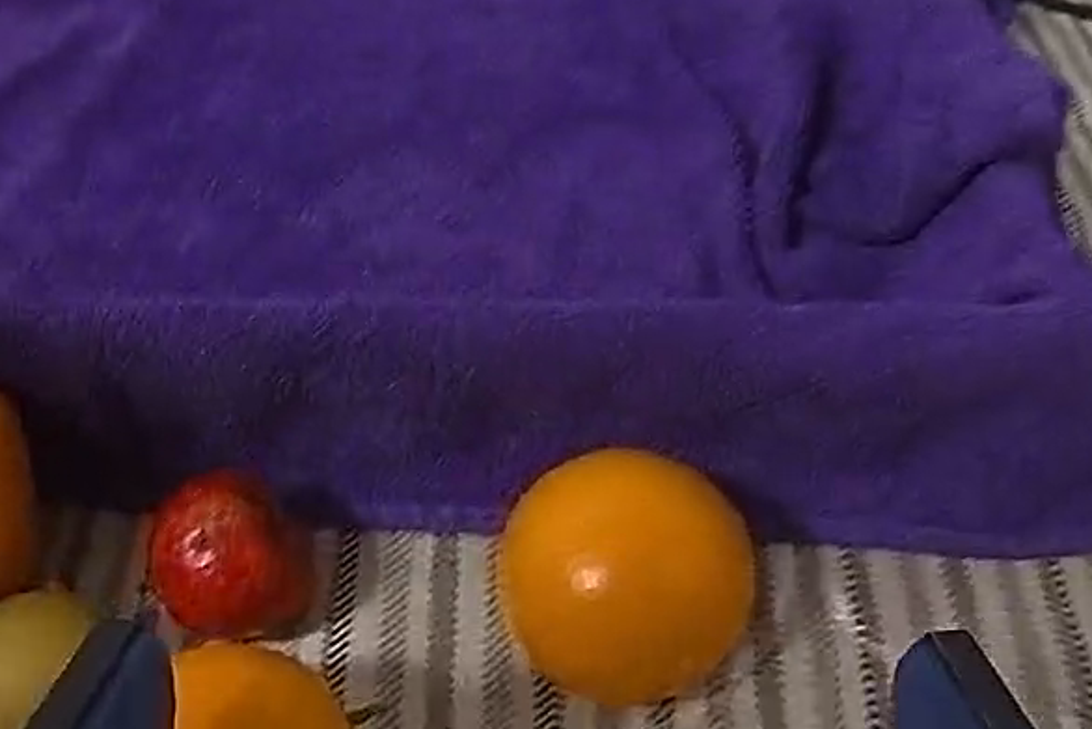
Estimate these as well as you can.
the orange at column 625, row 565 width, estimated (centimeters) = 3
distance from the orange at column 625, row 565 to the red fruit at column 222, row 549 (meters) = 0.06
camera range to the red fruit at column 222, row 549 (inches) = 6
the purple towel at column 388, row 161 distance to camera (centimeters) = 24
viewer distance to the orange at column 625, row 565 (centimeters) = 14
